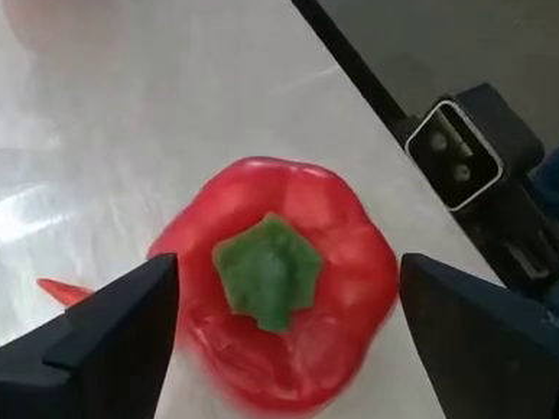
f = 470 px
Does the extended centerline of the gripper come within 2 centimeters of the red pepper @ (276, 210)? yes
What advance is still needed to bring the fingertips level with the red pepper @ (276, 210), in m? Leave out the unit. 0.030
